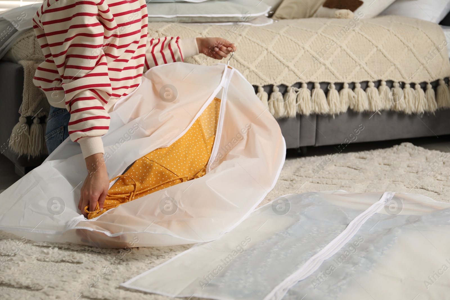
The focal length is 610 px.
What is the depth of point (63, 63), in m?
1.753
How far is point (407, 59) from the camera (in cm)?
262.4
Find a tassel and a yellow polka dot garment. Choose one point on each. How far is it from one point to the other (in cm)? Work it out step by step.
Tassel: at (37, 138), depth ≈ 216.8 cm
Yellow polka dot garment: at (167, 162), depth ≈ 180.9 cm
Offset across the image ≈ 50.4 cm
Depth offset = 216.8 − 180.9 = 35.9 cm
Distance = √(offset across the image² + depth offset²) = √(50.4² + 35.9²) = 61.9 cm
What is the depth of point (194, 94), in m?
1.946
